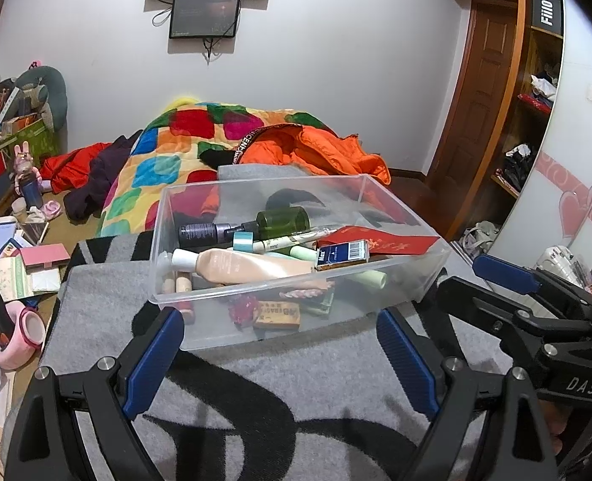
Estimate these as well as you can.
<question>Straight-line distance, the blue card pack at pixel [342, 255] to the green bottle at pixel [283, 222]? Report lengths in cm.</question>
<answer>8</answer>
<question>need distance the peach tube at pixel [247, 266] to the orange jacket at pixel [323, 152]
Report lengths in cm.</question>
<answer>38</answer>
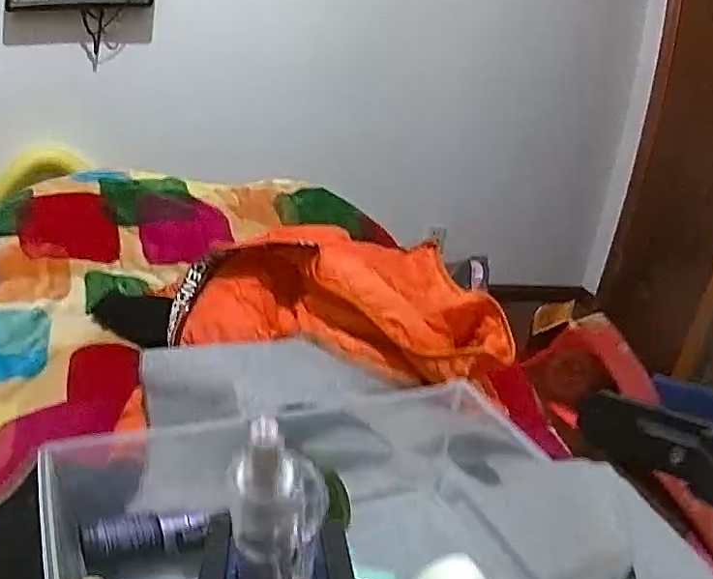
<question>Straight-line distance, pixel [451, 215] to pixel [470, 187]? Report lengths in cm.</question>
<answer>13</answer>
<question>need distance pixel [330, 160] to pixel [631, 278]
Report lengths in cm.</question>
<answer>137</answer>
